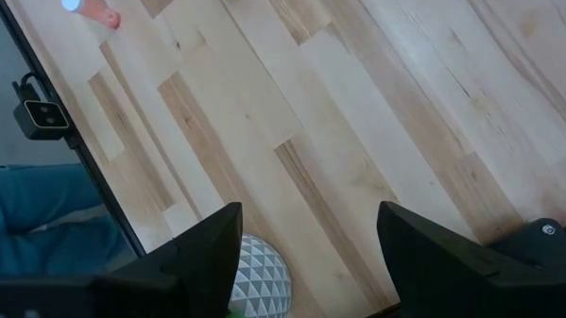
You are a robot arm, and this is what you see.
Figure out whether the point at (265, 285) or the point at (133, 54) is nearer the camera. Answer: point at (265, 285)
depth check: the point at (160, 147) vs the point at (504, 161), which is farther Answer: point at (160, 147)
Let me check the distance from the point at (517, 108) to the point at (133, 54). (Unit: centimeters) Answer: 44.3
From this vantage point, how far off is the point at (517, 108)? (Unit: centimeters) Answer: 28.7
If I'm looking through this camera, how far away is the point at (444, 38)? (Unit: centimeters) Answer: 30.1
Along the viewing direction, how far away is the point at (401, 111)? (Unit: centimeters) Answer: 31.6
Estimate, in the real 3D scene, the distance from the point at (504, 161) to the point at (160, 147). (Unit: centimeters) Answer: 38.9
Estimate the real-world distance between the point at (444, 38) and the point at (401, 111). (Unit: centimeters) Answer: 8.1
